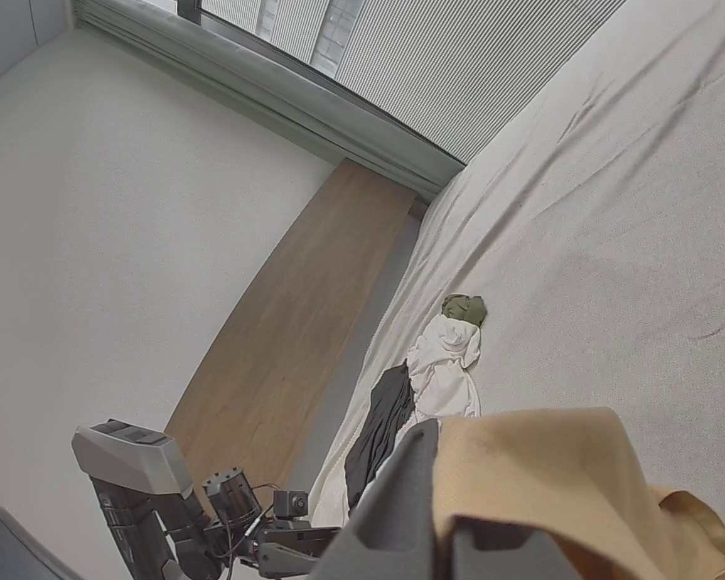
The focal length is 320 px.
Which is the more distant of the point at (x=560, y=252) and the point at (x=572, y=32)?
point at (x=572, y=32)
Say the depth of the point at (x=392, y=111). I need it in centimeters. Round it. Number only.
133
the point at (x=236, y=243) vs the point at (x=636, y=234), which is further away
point at (x=236, y=243)
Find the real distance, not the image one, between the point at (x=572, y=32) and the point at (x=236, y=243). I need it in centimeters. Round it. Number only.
145
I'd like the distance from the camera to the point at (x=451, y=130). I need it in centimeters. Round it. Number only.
127
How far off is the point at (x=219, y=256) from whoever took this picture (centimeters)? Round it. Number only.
122
